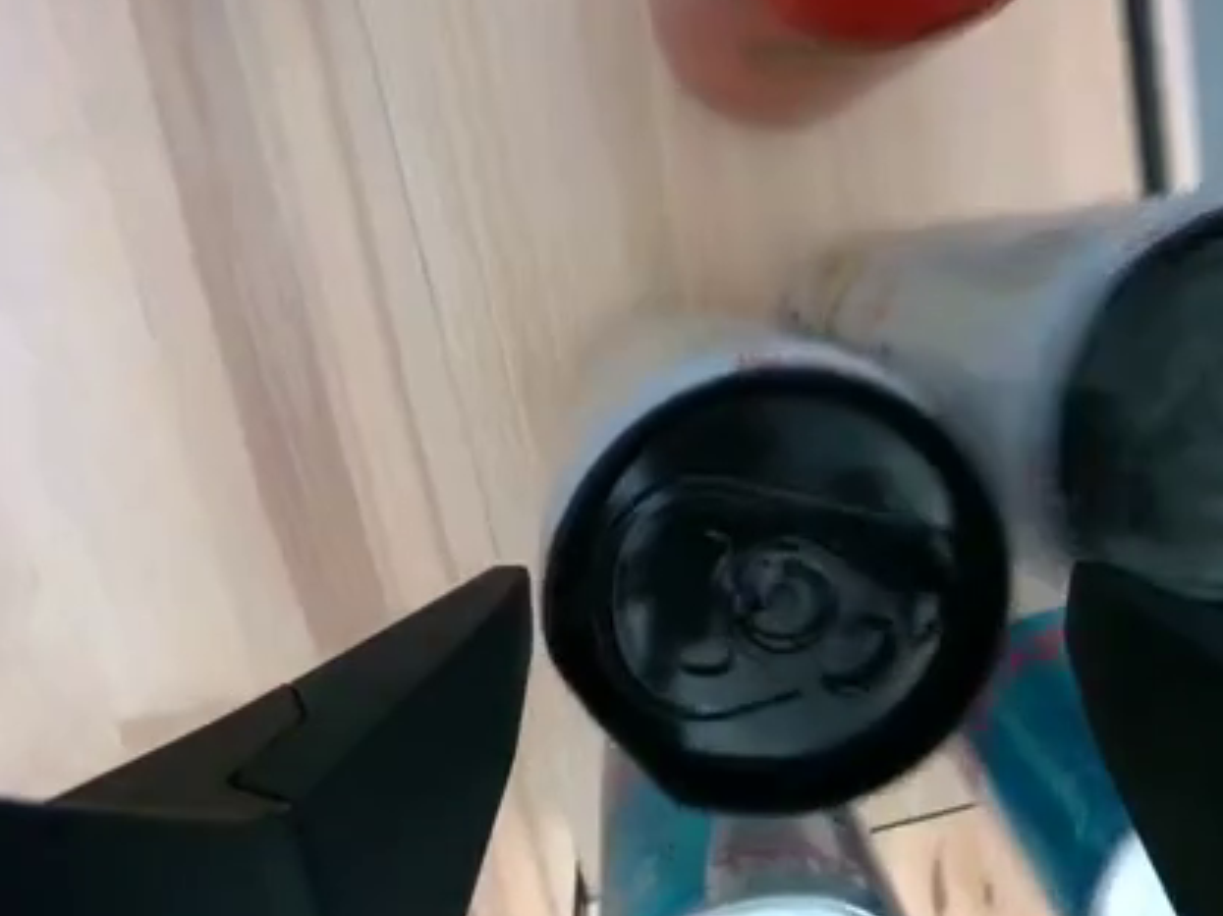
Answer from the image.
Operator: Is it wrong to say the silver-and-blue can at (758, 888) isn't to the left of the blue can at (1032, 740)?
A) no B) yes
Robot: B) yes
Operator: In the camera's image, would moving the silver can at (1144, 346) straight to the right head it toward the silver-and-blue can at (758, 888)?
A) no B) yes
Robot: A) no
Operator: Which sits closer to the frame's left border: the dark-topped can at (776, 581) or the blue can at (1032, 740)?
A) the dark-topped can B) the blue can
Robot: A) the dark-topped can
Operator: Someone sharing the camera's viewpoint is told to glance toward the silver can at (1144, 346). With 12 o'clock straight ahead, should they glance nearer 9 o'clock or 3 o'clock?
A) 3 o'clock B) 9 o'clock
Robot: A) 3 o'clock
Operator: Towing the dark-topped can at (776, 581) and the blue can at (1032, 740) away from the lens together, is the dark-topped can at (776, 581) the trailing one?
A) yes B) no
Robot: A) yes
